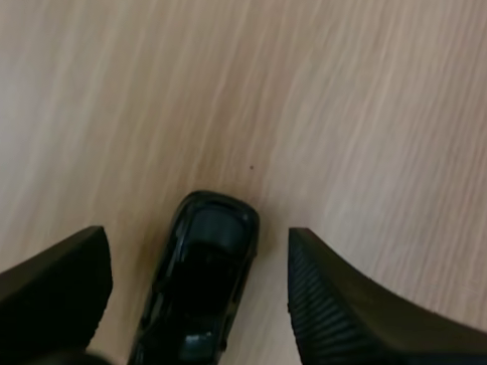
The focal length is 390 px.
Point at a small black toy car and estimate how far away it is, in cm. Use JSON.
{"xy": [210, 249], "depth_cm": 11.7}
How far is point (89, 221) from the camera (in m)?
0.130
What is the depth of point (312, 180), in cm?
13.8
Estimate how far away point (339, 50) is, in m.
0.139
